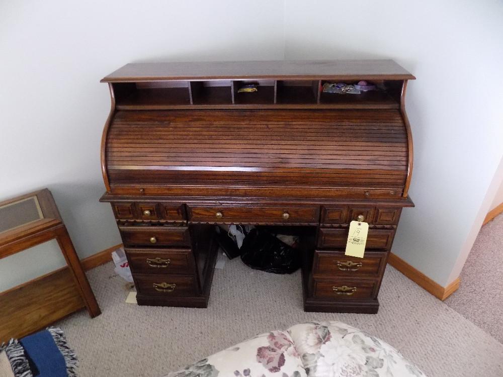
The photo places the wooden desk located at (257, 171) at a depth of 165 centimetres.
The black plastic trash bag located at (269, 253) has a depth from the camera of 228 centimetres.
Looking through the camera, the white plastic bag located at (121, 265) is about 221 centimetres away.
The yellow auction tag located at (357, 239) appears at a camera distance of 175 centimetres.
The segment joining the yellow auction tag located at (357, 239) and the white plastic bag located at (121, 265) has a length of 123 centimetres.
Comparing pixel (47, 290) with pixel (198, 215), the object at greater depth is pixel (47, 290).
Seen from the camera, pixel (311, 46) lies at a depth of 217 centimetres.
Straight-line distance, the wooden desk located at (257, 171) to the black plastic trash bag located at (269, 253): 75 centimetres.
